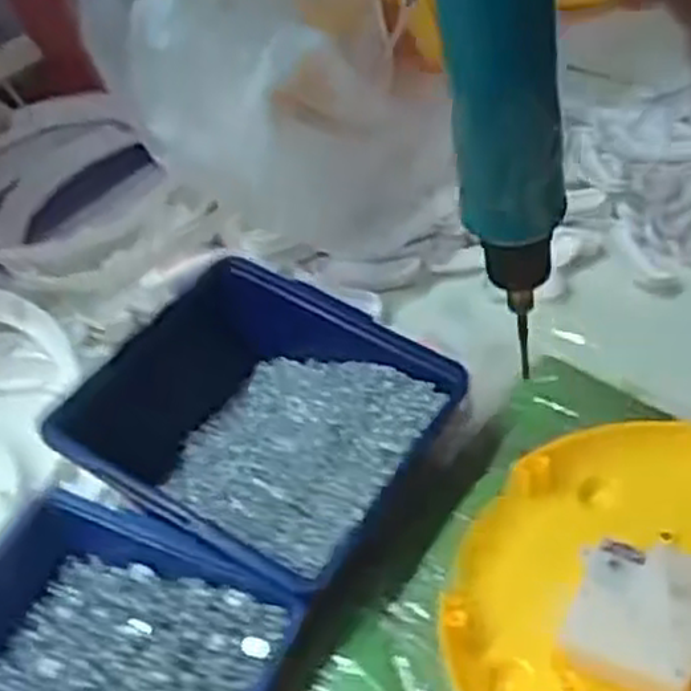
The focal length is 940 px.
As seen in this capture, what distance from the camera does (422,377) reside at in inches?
19.19

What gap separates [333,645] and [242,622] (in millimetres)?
41

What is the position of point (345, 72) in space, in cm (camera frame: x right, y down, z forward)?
(0.1, -16.6, 56.6)

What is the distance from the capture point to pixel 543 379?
0.504 m

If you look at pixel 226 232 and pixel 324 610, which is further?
pixel 226 232

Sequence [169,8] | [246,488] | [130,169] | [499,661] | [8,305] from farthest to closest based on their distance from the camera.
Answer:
[130,169] → [8,305] → [169,8] → [246,488] → [499,661]

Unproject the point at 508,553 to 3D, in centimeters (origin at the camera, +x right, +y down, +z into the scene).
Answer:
(7.6, 9.5, 43.1)

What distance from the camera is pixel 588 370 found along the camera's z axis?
523 millimetres

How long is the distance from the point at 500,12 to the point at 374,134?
1.117 ft

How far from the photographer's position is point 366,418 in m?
0.481

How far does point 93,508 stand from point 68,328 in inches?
7.63

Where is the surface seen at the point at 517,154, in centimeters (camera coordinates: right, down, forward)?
(5.3, -5.8, 27.8)

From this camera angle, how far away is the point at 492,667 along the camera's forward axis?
399 mm

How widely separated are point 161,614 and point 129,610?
16mm

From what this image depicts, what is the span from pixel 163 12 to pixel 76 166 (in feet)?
0.669

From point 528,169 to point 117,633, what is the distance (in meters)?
0.281

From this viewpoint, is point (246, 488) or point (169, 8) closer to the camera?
point (246, 488)

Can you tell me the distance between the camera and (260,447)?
19.41 inches

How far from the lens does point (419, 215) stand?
606 millimetres

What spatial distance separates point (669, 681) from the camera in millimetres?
355

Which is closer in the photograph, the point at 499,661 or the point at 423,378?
the point at 499,661

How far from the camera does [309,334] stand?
1.721ft

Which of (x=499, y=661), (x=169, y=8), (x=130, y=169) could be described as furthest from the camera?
(x=130, y=169)
